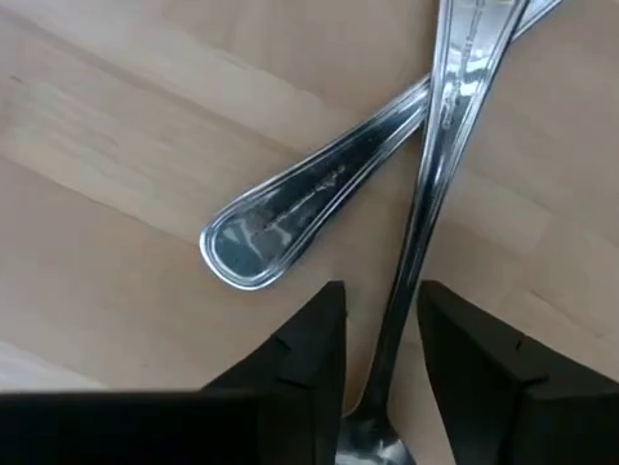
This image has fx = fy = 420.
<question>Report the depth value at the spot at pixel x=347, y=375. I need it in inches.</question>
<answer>4.2 inches or so.</answer>
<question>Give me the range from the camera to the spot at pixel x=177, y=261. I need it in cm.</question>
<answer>Maybe 10.4 centimeters.</answer>
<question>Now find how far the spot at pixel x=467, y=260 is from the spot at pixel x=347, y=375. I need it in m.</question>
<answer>approx 0.042 meters</answer>
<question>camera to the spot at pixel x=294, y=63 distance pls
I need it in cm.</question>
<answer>Roughly 9.1 centimeters from the viewpoint.</answer>
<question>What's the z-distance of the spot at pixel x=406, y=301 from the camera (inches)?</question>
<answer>3.9 inches from the camera.</answer>
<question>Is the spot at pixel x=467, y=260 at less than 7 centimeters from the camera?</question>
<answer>no</answer>
